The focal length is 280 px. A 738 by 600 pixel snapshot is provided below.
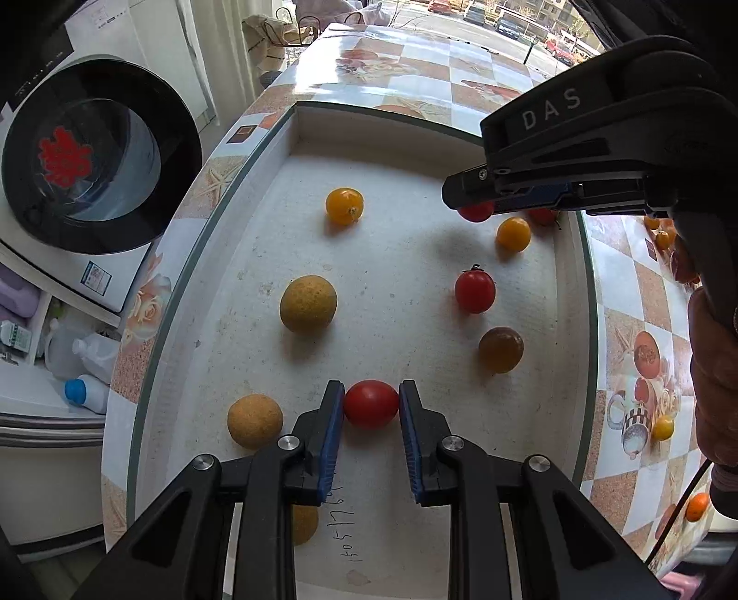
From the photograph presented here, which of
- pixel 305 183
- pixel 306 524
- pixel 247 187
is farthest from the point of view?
pixel 305 183

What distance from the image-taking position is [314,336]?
0.458ft

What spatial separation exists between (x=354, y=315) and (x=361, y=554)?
0.127 m

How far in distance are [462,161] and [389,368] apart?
15.2 centimetres

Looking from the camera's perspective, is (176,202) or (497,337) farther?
(176,202)

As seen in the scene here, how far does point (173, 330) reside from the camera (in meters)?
0.111

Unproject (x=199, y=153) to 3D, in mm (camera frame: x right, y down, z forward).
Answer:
(-296, -278, 366)

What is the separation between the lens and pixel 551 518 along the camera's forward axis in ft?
0.139

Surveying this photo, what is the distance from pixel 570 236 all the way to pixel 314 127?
19.6 centimetres

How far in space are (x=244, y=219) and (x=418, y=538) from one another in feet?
0.667

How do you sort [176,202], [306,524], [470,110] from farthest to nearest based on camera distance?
[176,202] → [470,110] → [306,524]

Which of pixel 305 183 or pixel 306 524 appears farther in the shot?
pixel 305 183

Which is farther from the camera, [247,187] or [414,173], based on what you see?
[414,173]

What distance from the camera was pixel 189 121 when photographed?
0.988 feet

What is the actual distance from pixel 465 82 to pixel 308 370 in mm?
360

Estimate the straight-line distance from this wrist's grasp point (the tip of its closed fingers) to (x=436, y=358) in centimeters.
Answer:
3.7

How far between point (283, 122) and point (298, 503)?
0.204 metres

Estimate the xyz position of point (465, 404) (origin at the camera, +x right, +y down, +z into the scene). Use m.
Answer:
(0.047, 0.045, 0.135)

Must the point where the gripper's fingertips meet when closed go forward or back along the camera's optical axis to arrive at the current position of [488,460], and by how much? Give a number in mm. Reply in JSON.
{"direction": "back", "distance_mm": 63}

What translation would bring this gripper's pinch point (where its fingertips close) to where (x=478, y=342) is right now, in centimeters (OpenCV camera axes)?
(5.7, -2.0, 1.5)

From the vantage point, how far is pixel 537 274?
0.538 feet

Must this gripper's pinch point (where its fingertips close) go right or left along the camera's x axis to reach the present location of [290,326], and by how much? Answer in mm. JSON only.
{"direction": "left", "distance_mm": 36}

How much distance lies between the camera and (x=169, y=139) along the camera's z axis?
0.316m

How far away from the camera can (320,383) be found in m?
0.133

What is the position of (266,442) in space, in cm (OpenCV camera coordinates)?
(-4.5, 5.4, 10.8)

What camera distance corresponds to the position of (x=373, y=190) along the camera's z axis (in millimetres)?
172

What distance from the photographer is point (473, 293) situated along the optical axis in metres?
0.135
